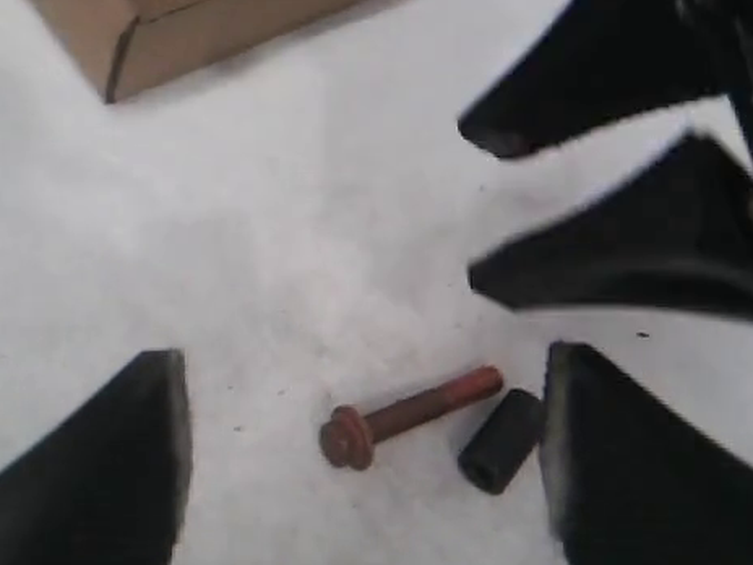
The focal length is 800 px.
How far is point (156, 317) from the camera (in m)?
0.252
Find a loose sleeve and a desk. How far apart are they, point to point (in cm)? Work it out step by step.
Loose sleeve: pixel (499, 439), depth: about 26.6 cm
Desk: pixel (49, 249), depth: about 24.8 cm
Gap in the image plane: about 15.5 cm
Depth gap = 26.6 - 24.8 = 1.8 cm
Distance = sqrt(gap in the image plane^2 + depth gap^2) = sqrt(15.5^2 + 1.8^2) = 15.6 cm
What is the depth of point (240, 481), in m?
0.242
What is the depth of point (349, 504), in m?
0.253
